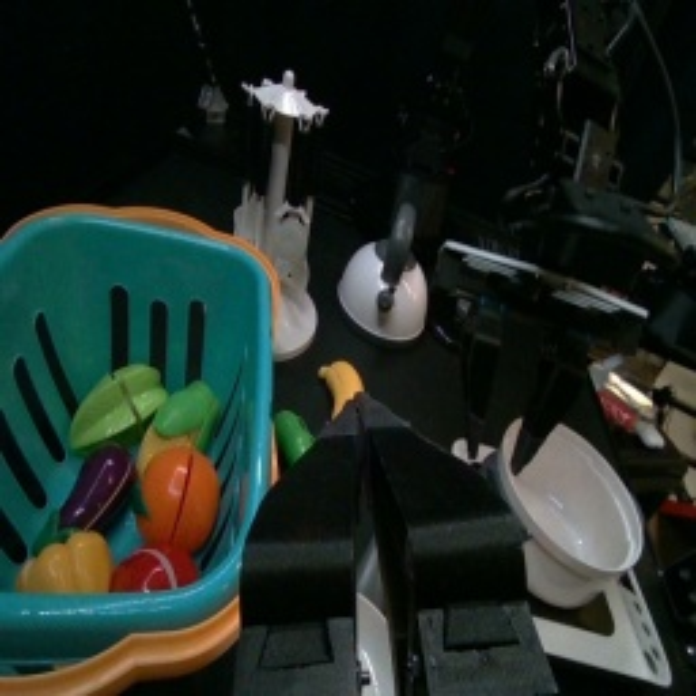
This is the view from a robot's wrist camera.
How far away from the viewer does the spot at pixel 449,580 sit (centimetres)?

The spot at pixel 449,580 lies at roughly 7.0 centimetres from the camera.

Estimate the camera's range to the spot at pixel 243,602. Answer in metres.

From where the picture was taken, the spot at pixel 243,602 is about 0.069 metres away.

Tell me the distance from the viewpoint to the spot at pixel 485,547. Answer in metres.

The distance between the lens and the spot at pixel 485,547 is 0.071 metres.

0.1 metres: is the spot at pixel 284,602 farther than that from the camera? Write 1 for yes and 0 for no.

0

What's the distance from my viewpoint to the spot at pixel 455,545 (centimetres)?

From the viewpoint of this photo, the spot at pixel 455,545 is 7.1 centimetres away.

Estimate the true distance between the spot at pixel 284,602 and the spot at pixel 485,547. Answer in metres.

Taking depth into account, the spot at pixel 284,602 and the spot at pixel 485,547 are 0.034 metres apart.

